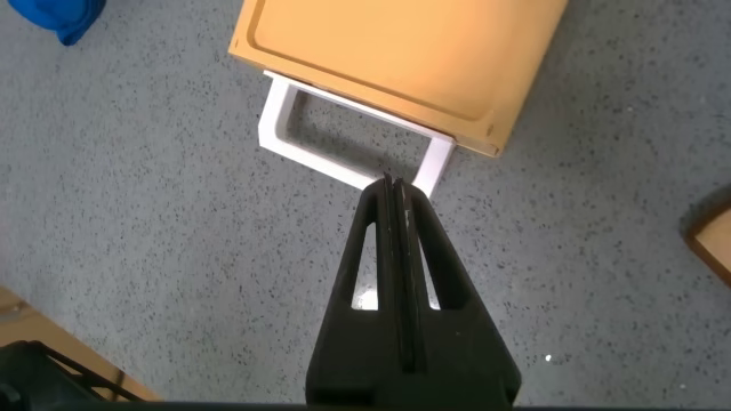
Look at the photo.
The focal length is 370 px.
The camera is 0.297 m above the counter.
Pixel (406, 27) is 0.073 m above the counter.
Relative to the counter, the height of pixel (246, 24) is 0.077 m.
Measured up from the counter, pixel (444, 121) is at 0.076 m.
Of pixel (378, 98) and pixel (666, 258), pixel (666, 258) is lower.
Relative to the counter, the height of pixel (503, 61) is 0.073 m.
